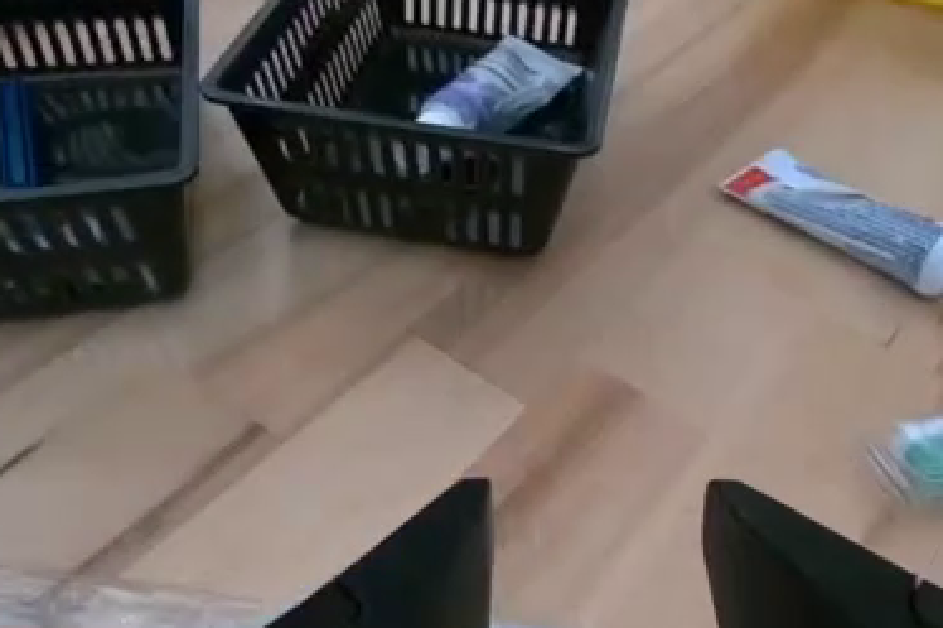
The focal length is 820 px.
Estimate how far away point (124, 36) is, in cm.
30.6
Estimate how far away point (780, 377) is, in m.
0.244
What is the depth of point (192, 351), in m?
0.233
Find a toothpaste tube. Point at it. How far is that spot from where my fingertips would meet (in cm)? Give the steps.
Where the fingertips would meet: pixel (604, 524), depth ≈ 11.0 cm
Toothpaste tube: pixel (916, 248), depth ≈ 26.0 cm
Forward = object depth - fingertip depth = 26.0 - 11.0 = 15.0 cm
Right of the fingertips ≈ 11.4 cm
Down from the fingertips ≈ -6.2 cm
Distance = √(forward² + right² + down²) = √(15.0² + 11.4² + (-6.2)²) = 19.8 cm
